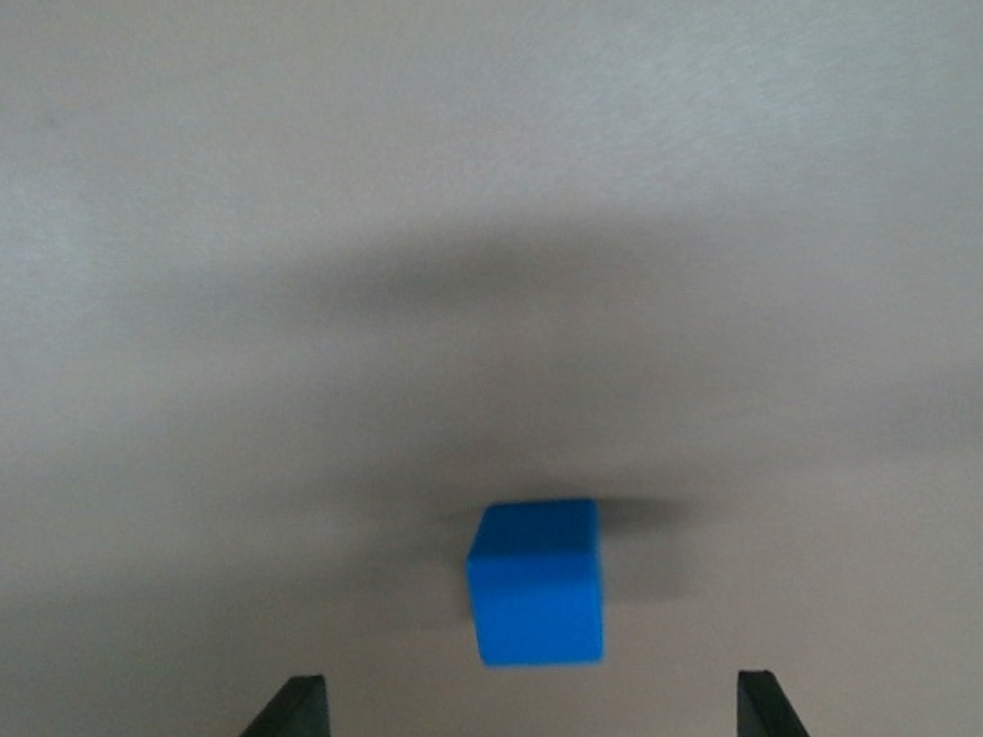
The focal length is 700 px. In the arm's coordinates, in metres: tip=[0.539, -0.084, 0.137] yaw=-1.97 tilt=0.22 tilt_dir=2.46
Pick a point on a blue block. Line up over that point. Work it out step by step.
Blue block: pixel (532, 561)
Going straight down, the gripper lands at: (570, 461)
Offset right in the image ≈ -0.013 m
Offset up in the image ≈ -0.022 m
Image right, in the arm's axes = (cos(yaw), sin(yaw)) = (cos(-1.97), sin(-1.97)) = (-0.389, -0.921)
Image up, in the arm's axes = (-sin(yaw), cos(yaw)) = (0.921, -0.389)
Move = offset right × image right + offset up × image up = -0.013 × (-0.389, -0.921) + (-0.022) × (0.921, -0.389) = (-0.015, 0.021) m
Goal = tip + move = (0.539, -0.084) + (-0.015, 0.021) = (0.524, -0.063) m
Length of the move = √((-0.015)² + 0.021²) = 0.026 m
Lined up before moving (within 0.02 m)? 0.026 ≥ 0.02, so no
